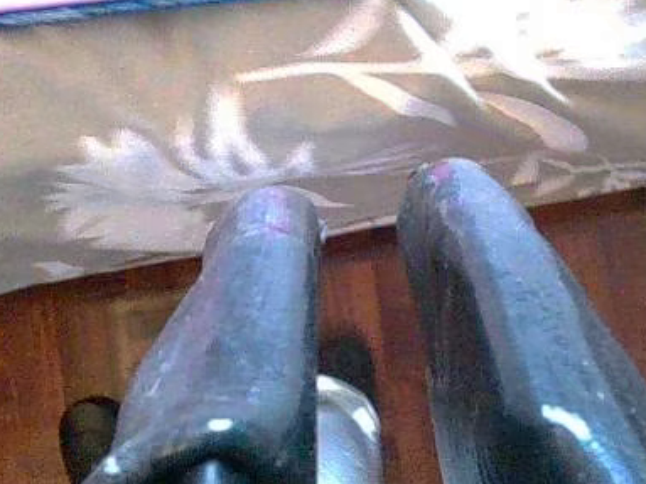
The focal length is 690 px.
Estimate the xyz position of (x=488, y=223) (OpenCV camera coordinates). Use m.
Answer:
(0.018, -0.002, 0.074)

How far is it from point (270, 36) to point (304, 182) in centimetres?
10.3

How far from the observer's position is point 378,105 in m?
0.322

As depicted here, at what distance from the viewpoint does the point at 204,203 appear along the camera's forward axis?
389mm

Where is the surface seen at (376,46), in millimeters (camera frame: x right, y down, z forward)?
(24, -86, 299)

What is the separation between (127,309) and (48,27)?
46.3 centimetres

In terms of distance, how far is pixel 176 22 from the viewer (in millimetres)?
287

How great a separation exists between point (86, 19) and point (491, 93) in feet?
0.608

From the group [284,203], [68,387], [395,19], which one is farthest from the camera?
[68,387]

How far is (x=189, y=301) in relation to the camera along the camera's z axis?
0.229 feet

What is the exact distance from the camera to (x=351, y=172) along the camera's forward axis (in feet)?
1.241

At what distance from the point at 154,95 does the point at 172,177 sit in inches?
2.40

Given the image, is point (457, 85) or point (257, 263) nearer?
point (257, 263)

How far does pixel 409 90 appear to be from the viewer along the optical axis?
318mm

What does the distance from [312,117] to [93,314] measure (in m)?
0.472

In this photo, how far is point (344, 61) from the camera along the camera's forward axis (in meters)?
0.303

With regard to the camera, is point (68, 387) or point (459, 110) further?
point (68, 387)

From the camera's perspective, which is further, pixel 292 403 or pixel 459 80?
pixel 459 80

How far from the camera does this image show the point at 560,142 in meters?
0.384

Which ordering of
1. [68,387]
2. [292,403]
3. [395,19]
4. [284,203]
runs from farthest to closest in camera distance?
[68,387] > [395,19] > [284,203] > [292,403]

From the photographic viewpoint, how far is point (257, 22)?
11.45 inches

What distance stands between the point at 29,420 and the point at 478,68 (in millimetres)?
613

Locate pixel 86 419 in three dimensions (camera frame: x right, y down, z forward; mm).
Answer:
(-239, 179, 676)
